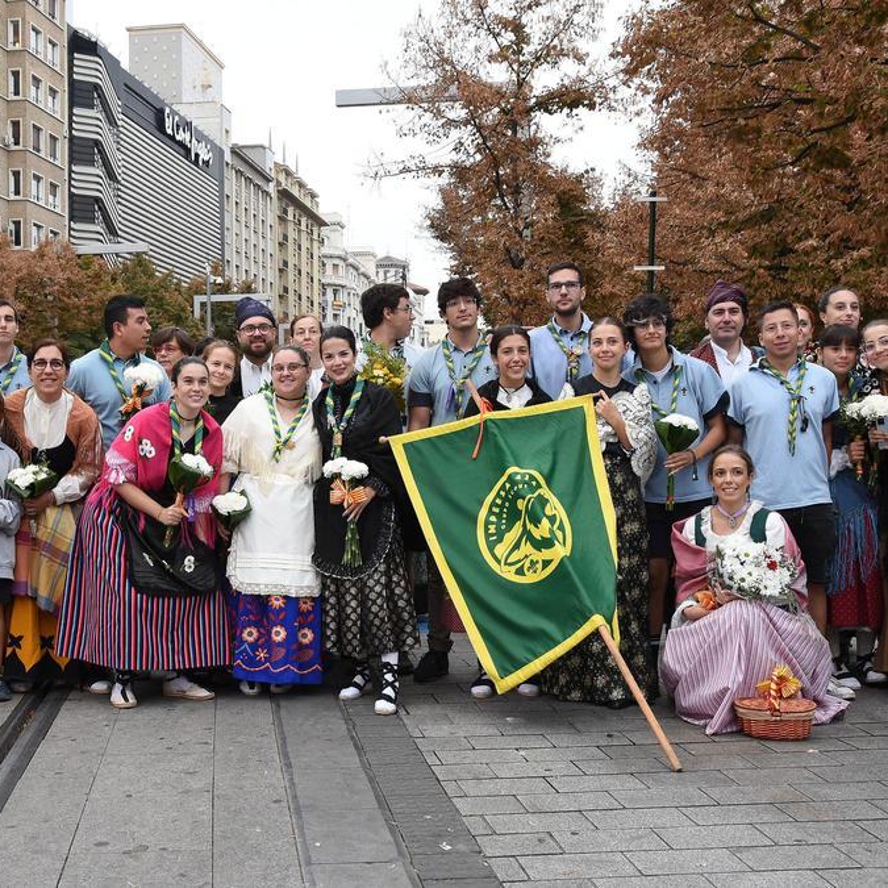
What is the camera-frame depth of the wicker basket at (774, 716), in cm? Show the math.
Edge pixels: (734, 713), (814, 715)
Real span parallel to the image plane ≈ 37.8 cm
Apparent span = √((814 − 734)² + (715 − 713)²) = 80 px
Focal length ≈ 1240 px
Distance from the camera = focal length × real span ÷ apparent span = 1240 × 37.8 ÷ 80 = 585.9 cm
